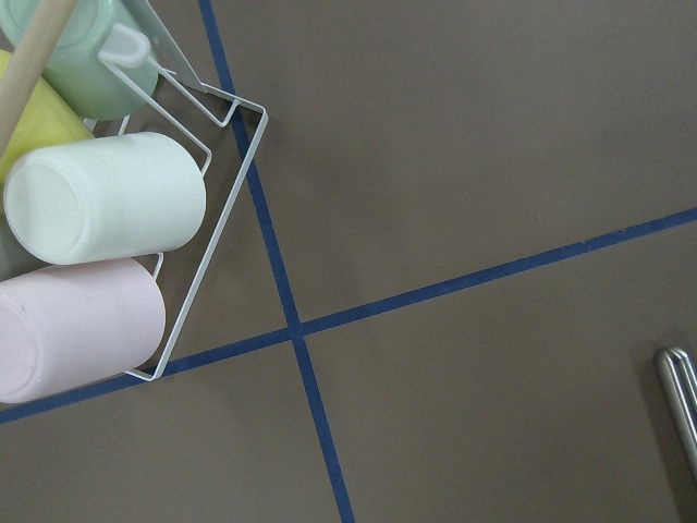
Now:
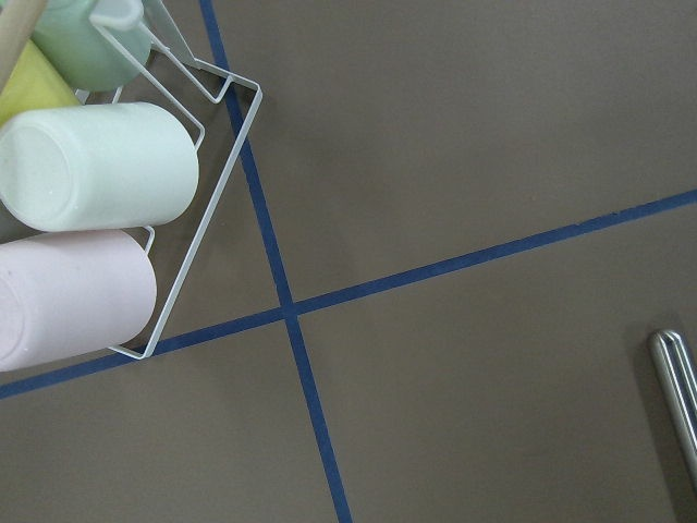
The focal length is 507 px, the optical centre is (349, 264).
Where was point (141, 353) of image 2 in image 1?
[151, 374]
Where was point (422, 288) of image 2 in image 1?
[427, 307]
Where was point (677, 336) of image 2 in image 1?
[684, 354]
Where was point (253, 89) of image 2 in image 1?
[259, 112]
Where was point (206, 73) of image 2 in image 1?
[212, 97]
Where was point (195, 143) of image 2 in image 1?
[201, 168]
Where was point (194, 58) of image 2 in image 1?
[201, 83]
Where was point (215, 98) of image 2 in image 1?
[221, 122]
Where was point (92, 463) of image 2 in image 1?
[103, 483]
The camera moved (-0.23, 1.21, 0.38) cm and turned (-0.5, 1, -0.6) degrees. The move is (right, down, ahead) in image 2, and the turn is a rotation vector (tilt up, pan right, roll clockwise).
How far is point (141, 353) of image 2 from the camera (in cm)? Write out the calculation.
In image 1: (151, 374)
Lens distortion: small
Without the rotation = (151, 374) rotated by (0.5, -1, 0.6) degrees = (140, 368)
Parallax in y = 368 - 353 = 15 px
Pixels from centre = 368 - 264 = 104 px
Depth = (focal length * move down - pixels from centre * move ahead) / parallax = (507 * 1.21 - 104 * 0.38) / 15 = (613.47 - 39.52) / 15 = 573.95 / 15 = 38.3 cm
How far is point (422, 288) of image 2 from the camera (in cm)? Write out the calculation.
In image 1: (427, 307)
Lens distortion: small
Without the rotation = (427, 307) rotated by (0.5, -1, 0.6) degrees = (417, 303)
Parallax in y = 303 - 288 = 15 px
Pixels from centre = 303 - 264 = 39 px
Depth = (focal length * move down - pixels from centre * move ahead) / parallax = (507 * 1.21 - 39 * 0.38) / 15 = (613.47 - 14.82) / 15 = 598.65 / 15 = 39.9 cm
